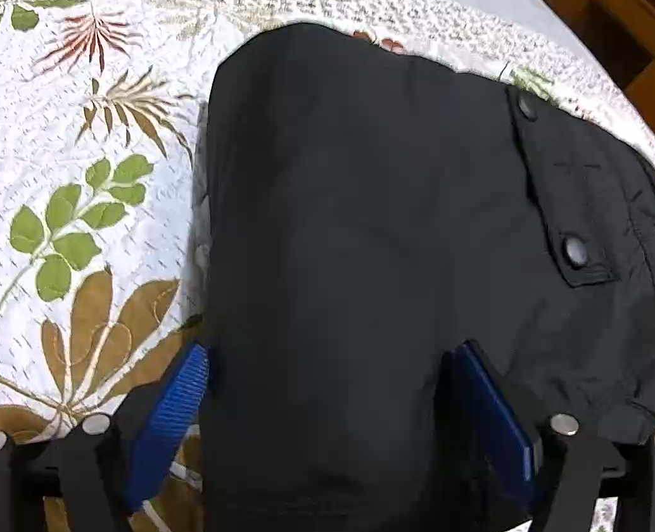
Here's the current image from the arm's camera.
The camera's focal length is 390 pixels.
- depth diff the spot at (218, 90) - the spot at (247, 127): 0.03m
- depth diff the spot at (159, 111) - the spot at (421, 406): 0.12m
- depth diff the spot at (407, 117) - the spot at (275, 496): 0.07m
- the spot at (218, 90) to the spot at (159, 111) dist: 0.06m
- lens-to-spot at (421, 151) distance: 0.16m
